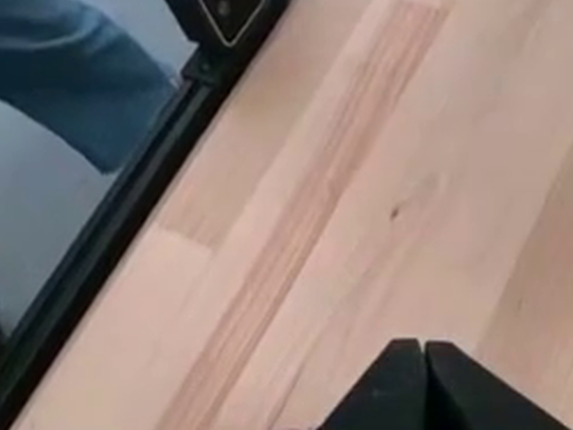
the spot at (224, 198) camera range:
40.3 cm
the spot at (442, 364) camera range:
9.4 cm
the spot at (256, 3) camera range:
43.6 cm
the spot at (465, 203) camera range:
36.2 cm
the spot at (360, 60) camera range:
42.0 cm
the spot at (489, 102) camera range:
38.4 cm
